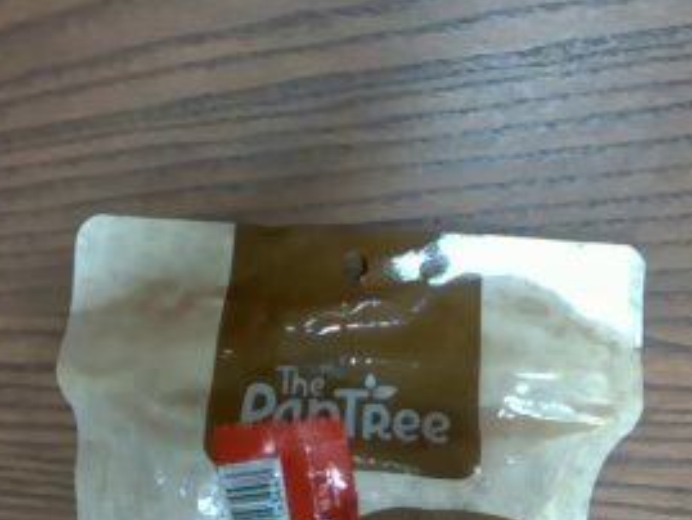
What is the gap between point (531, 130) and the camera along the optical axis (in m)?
0.23

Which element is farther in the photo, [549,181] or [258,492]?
[549,181]

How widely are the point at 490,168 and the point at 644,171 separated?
43 millimetres

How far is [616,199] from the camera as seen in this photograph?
0.23 metres

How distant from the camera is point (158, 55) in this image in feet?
0.76

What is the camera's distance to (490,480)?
0.21 m

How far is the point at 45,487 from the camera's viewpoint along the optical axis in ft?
0.82

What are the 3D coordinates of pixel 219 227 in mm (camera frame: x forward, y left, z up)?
(237, 35, 9)

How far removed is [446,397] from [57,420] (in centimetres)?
11.3

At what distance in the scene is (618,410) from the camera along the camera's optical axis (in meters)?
0.22

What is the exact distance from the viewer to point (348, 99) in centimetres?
23.1

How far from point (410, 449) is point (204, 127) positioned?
0.10 meters

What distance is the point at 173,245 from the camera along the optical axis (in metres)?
0.24

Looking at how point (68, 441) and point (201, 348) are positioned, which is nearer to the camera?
point (201, 348)

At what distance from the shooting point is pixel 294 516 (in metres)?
0.21

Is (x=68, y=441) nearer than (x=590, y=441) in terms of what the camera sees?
No

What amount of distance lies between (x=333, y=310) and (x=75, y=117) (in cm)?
9.0

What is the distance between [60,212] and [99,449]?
0.07 meters

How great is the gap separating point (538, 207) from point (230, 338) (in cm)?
9.2

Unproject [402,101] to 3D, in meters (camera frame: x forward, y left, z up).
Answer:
(0.230, -0.016, 0.044)

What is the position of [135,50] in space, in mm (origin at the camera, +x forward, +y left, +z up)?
(232, 58, 58)
